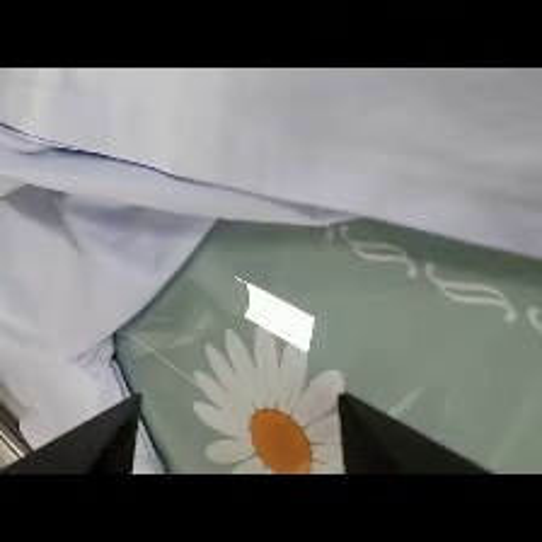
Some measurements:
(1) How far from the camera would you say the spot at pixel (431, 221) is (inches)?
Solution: 7.0
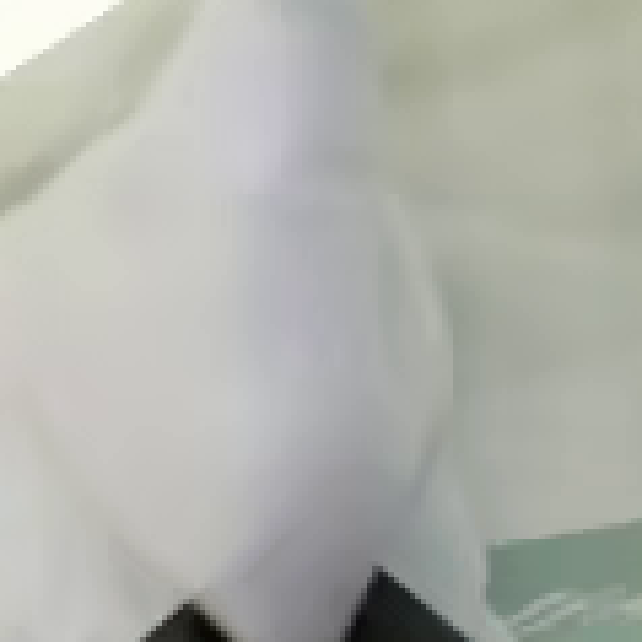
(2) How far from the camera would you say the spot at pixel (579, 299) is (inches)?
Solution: 12.1
